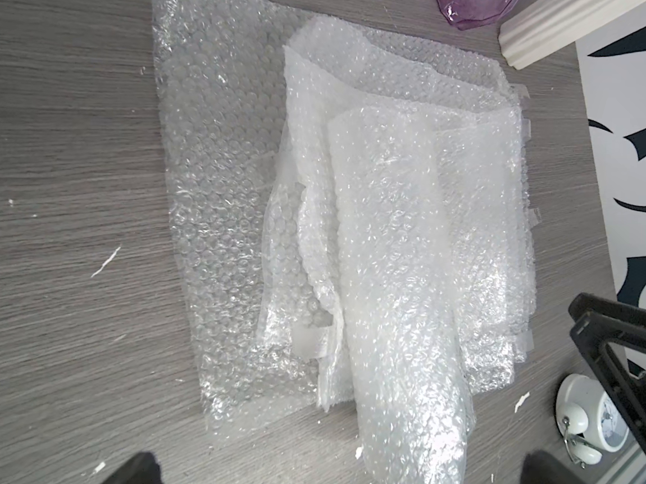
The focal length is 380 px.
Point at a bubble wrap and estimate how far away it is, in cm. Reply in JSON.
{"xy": [412, 393], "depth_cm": 27.3}
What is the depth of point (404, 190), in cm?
29.4
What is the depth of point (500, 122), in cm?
41.2
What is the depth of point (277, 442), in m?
0.288
